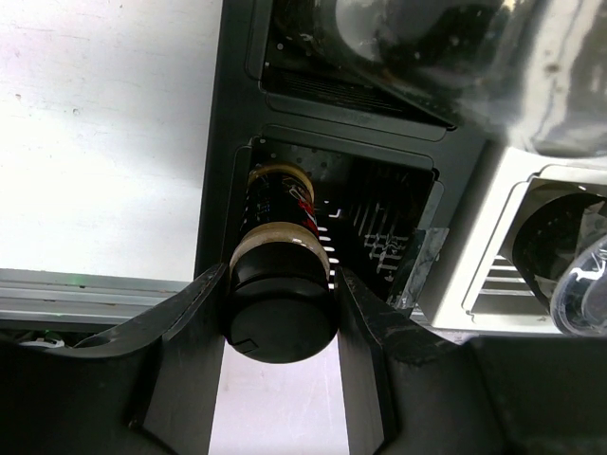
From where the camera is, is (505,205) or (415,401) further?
(505,205)

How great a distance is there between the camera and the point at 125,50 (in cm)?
23.1

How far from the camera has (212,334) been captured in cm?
11.4

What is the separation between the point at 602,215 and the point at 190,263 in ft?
0.880

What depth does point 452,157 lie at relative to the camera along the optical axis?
146 millimetres

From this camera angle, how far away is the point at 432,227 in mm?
161

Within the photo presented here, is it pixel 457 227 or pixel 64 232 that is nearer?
pixel 457 227

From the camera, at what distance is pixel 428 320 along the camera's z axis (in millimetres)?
191

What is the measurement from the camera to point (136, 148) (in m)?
0.260

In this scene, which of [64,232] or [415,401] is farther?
[64,232]

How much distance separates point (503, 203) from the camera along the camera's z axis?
158 millimetres

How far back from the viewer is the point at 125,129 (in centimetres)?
25.3

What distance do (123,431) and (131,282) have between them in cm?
28.3

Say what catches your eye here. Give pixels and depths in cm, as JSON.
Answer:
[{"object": "dark brown jar", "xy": [282, 313], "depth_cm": 12.0}]

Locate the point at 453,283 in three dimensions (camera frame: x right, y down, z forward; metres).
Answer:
(0.075, 0.025, 0.177)

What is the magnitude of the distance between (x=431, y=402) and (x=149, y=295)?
12.70 inches

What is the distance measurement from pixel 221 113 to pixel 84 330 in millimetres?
290

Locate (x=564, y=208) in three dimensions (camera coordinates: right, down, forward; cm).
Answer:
(11.8, -1.0, 16.2)
